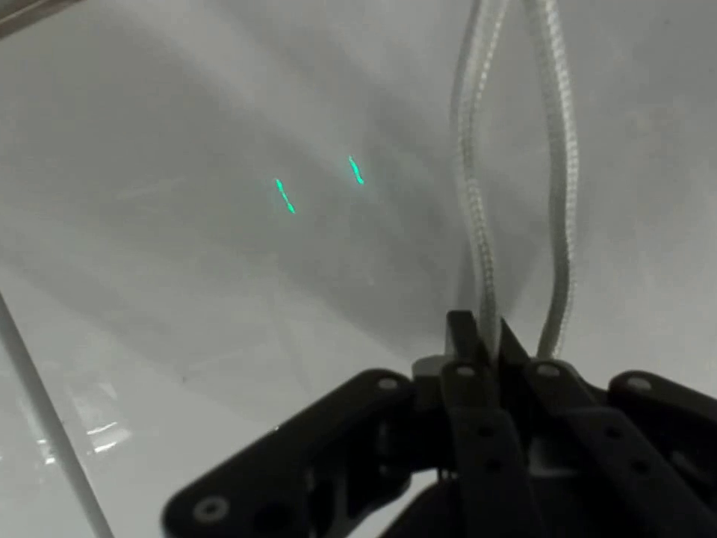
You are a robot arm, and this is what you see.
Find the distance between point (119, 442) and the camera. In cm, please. 21.0 cm
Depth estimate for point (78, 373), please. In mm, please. 207 mm
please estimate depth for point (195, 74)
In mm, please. 189 mm
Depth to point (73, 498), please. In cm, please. 21.5 cm
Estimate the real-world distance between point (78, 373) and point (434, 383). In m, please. 0.145 m
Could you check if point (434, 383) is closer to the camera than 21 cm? yes
